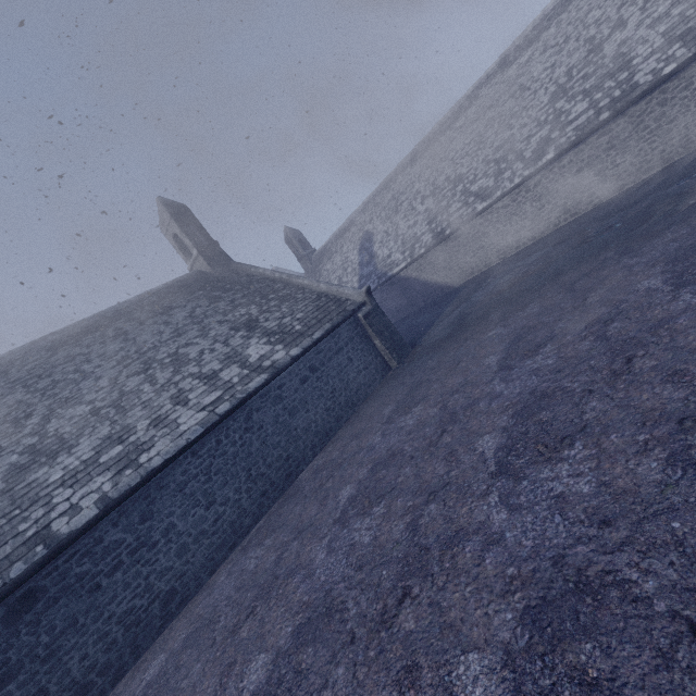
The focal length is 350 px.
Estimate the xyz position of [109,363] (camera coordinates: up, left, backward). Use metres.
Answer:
(-0.53, 7.95, -11.59)

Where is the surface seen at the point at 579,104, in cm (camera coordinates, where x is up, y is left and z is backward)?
(1039, -988, -1488)

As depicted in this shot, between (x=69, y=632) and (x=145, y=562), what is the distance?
1522 millimetres

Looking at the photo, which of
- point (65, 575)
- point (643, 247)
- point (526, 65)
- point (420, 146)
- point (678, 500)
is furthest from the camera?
point (420, 146)

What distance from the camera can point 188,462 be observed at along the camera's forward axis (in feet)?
29.0

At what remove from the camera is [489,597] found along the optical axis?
3.56 metres

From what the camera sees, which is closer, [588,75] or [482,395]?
[482,395]

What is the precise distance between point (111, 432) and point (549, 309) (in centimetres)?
1188

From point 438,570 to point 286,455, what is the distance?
22.4 ft

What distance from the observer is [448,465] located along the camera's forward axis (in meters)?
5.96

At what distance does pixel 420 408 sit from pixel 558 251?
903 cm

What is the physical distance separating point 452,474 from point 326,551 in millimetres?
2615

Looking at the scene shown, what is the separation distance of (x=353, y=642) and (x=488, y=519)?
7.19 feet

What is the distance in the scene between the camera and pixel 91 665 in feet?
22.1

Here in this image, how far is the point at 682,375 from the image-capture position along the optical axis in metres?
4.39

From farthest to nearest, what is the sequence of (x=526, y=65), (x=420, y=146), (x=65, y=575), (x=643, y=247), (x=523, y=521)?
(x=420, y=146) → (x=526, y=65) → (x=643, y=247) → (x=65, y=575) → (x=523, y=521)

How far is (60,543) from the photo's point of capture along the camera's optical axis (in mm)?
6910

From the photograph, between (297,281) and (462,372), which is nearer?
(462,372)

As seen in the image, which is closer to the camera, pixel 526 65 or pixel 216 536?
pixel 216 536

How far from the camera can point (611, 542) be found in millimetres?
3262

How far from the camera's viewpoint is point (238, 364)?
37.0 ft

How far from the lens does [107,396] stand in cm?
1033

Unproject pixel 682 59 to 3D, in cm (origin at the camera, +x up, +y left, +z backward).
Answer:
(998, -1156, -1203)
